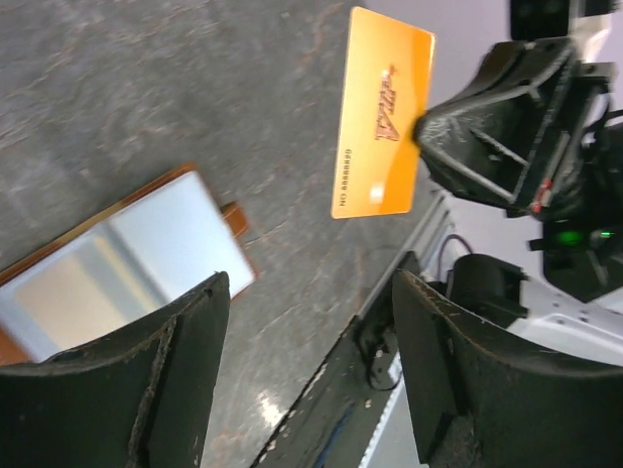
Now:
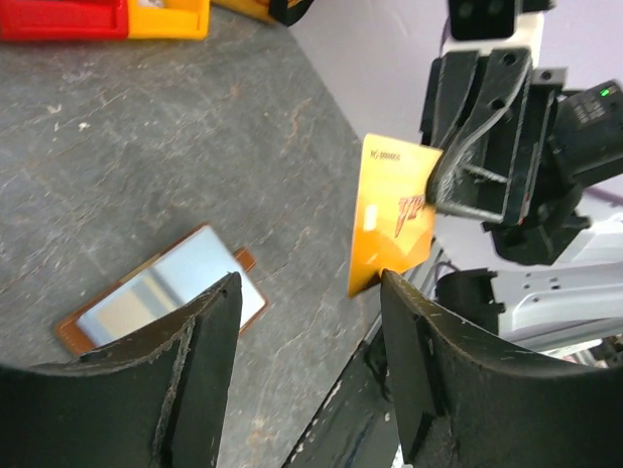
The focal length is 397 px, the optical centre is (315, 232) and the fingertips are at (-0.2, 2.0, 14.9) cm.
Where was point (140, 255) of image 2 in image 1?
[93, 201]
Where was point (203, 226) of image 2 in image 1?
[186, 172]
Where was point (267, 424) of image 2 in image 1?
[238, 421]
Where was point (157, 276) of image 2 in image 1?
[115, 237]
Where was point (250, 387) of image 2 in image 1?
[224, 378]
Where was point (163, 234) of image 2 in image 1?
[130, 172]
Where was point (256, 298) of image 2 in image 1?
[244, 270]
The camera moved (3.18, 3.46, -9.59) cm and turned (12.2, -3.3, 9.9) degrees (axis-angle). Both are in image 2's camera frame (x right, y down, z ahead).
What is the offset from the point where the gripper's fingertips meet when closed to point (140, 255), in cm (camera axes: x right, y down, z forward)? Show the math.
Same point in image 1: (93, 201)
Lens distortion: small
Without the rotation = (93, 201) rotated by (-12.2, 3.3, -9.9) degrees = (124, 322)
Parallax in y = 322 - 255 = 67 px
Pixels from centre = 322 - 232 = 90 px
Depth = (focal length * move down - pixels from centre * move ahead) / parallax = (397 * 3.46 - 90 * (-9.59)) / 67 = (1373.62 - (-863.1)) / 67 = 2236.72 / 67 = 33.4 cm
Right of the camera = (x - centre x) * depth / focal length = (140 - 315) * 33.4 / 397 = -14.7 cm
Down from the camera = (y - centre y) * depth / focal length = (255 - 232) * 33.4 / 397 = 1.9 cm
From the fingertips = (right, down, depth) - fingertips = (-14.7, 1.9, 33.4) - (-0.2, 2.0, 14.9) = (-14.5, -0.1, 18.5) cm
Would the fingertips close on that exact spot? no
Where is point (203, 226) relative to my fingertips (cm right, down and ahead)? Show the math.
Same point in image 1: (186, 172)
Lens distortion: small
Without the rotation = (186, 172) rotated by (-12.2, 3.3, -9.9) degrees = (210, 278)
Parallax in y = 278 - 226 = 52 px
Pixels from centre = 278 - 232 = 46 px
Depth = (focal length * move down - pixels from centre * move ahead) / parallax = (397 * 3.46 - 46 * (-9.59)) / 52 = (1373.62 - (-441.14)) / 52 = 1814.76 / 52 = 34.9 cm
Right of the camera = (x - centre x) * depth / focal length = (203 - 315) * 34.9 / 397 = -9.8 cm
Down from the camera = (y - centre y) * depth / focal length = (226 - 232) * 34.9 / 397 = -0.5 cm
From the fingertips = (right, down, depth) - fingertips = (-9.8, -0.5, 34.9) - (-0.2, 2.0, 14.9) = (-9.6, -2.5, 20.0) cm
Would the fingertips close on that exact spot? no
